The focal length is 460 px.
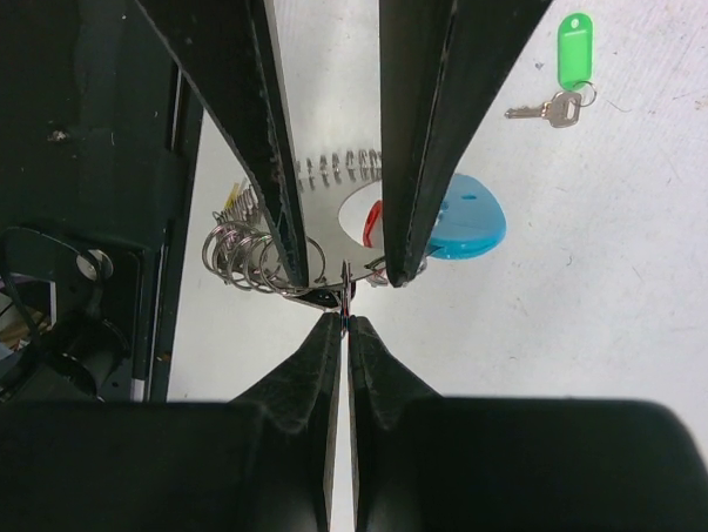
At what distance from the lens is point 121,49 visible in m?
0.32

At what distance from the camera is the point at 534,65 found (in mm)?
321

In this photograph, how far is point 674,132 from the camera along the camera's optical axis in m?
0.34

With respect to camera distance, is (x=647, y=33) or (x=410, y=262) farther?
(x=647, y=33)

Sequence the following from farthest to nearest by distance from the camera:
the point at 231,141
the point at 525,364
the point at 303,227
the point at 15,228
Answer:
the point at 525,364 > the point at 15,228 > the point at 303,227 > the point at 231,141

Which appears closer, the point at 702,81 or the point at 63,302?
the point at 702,81

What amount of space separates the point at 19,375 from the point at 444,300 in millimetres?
323

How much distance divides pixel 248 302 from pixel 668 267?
0.37 metres

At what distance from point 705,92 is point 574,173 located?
100 mm

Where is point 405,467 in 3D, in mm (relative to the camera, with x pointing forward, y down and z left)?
(42, 18, -5)

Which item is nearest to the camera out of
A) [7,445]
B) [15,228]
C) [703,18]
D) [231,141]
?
[7,445]

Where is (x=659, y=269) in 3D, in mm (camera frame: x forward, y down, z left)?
(394, 3, -263)

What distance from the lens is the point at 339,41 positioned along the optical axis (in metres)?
0.32

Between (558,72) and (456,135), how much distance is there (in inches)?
11.34

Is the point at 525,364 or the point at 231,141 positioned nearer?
the point at 231,141

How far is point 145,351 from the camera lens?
1.443 feet

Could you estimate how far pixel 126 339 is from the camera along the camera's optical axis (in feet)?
1.35

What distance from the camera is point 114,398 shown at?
0.45m

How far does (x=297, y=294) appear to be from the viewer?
0.15 m

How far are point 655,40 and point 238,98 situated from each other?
1.148 ft

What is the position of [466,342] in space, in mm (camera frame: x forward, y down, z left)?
(431, 71, -105)

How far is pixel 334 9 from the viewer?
30.7cm

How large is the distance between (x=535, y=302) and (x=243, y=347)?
0.889 feet
